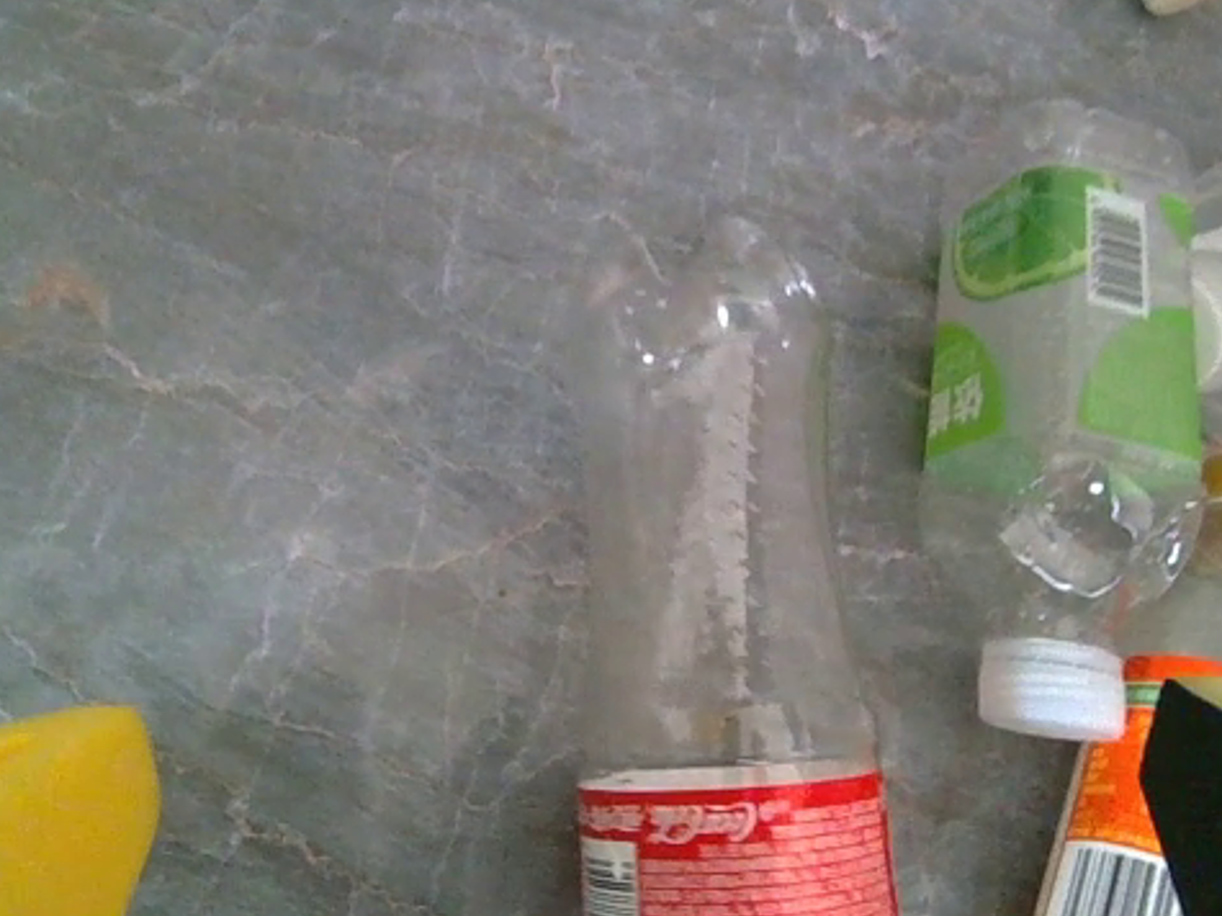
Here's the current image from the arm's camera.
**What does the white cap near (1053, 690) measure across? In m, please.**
0.022

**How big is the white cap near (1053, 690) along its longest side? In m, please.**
0.032

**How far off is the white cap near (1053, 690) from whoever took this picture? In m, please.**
0.229

